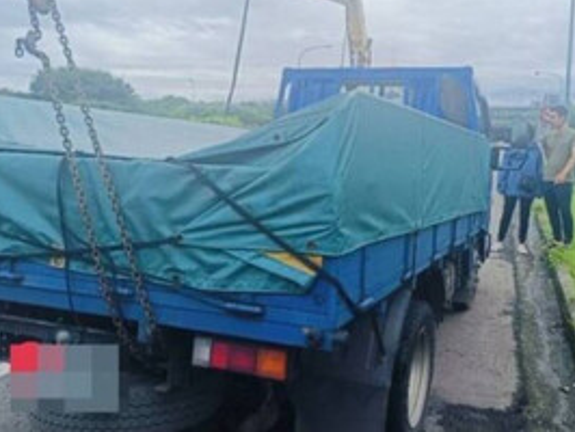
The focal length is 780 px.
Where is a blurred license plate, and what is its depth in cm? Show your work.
Pixel: (65, 379)
Edge pixels: (9, 374), (119, 381)
Size in the image = √((119 - 9)² + (381 - 374)²) = 110 px
Real size ≈ 44.2 cm
Depth = focal length · real size / size in the image = 780 · 44.2 / 110 = 313.4 cm
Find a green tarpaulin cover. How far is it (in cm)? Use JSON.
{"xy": [163, 199], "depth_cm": 298.6}
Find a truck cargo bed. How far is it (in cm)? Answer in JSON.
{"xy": [206, 305], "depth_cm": 296.3}
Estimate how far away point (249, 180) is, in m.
2.917
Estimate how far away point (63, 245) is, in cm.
306.0
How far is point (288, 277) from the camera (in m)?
2.860
